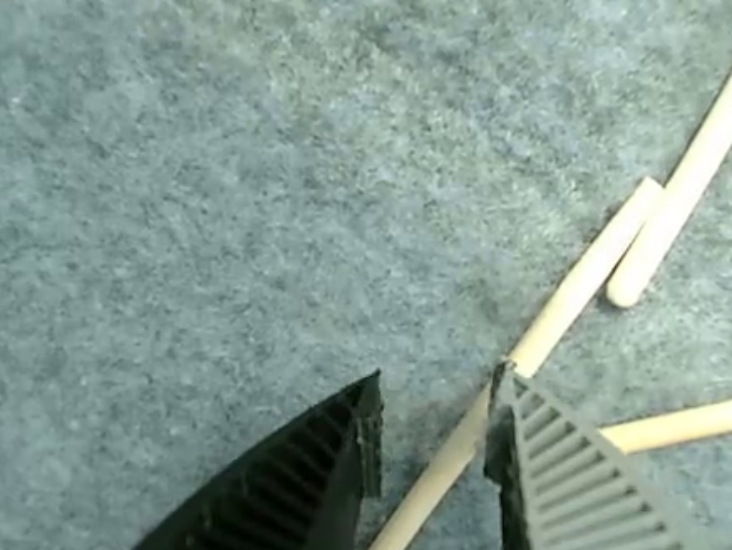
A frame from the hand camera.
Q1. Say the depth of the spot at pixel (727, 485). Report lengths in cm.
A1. 16.3 cm.

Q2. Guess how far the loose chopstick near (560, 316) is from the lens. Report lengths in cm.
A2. 16.5 cm.

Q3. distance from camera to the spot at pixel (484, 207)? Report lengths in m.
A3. 0.169 m.

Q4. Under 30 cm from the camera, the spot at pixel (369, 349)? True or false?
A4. True.

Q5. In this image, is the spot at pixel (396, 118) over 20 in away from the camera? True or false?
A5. False.

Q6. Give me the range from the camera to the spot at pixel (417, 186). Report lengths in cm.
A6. 17.1 cm.

